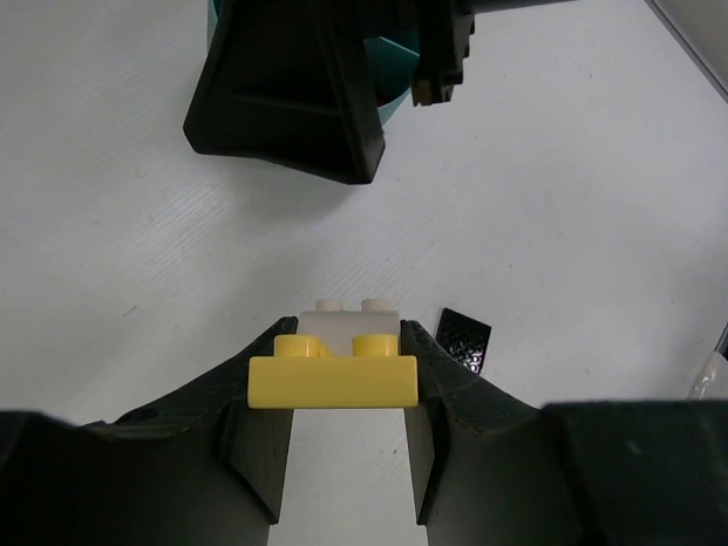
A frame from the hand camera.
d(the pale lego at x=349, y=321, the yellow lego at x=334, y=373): 4.0 centimetres
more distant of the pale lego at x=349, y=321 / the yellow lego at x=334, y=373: The pale lego
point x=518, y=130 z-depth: 46.5 centimetres
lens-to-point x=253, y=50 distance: 13.5 centimetres
